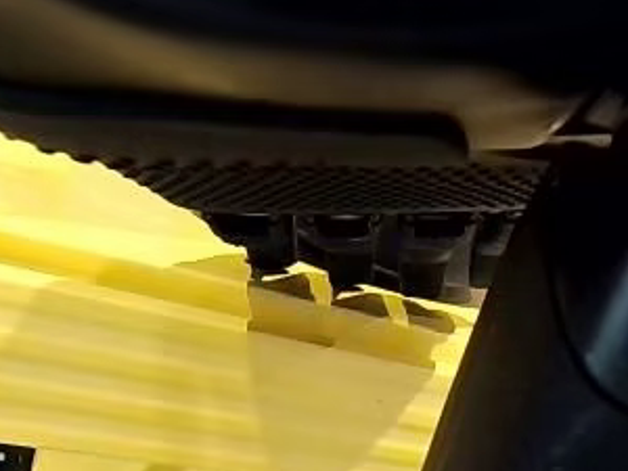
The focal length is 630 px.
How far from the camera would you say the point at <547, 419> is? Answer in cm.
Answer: 5.6 centimetres
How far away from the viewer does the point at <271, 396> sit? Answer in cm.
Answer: 13.9 centimetres
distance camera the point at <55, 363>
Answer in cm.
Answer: 13.8 centimetres
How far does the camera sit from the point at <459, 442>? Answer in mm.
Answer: 68 millimetres
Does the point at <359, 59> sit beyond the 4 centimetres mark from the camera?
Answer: yep
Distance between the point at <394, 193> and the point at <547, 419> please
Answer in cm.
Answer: 3.8 centimetres
